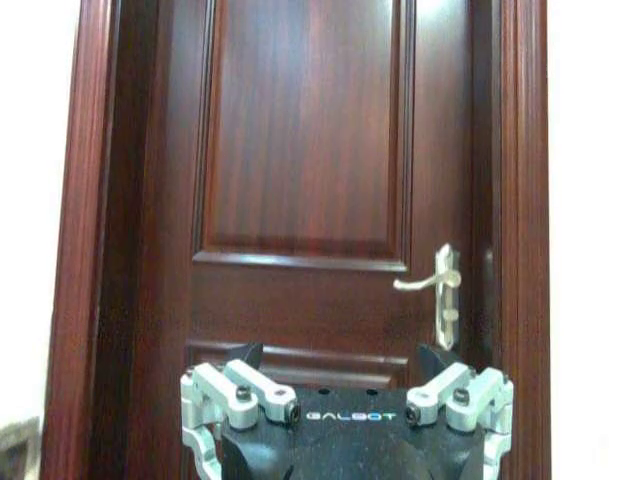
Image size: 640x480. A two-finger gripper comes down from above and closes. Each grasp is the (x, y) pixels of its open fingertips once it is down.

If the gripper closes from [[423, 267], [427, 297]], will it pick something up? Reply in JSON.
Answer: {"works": true}

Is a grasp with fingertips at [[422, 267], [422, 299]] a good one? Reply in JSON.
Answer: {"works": true}

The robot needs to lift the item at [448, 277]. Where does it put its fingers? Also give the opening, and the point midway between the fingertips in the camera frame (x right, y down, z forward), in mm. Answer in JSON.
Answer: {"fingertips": [[424, 270], [425, 295]], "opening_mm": 35, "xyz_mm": [183, 55, 601]}

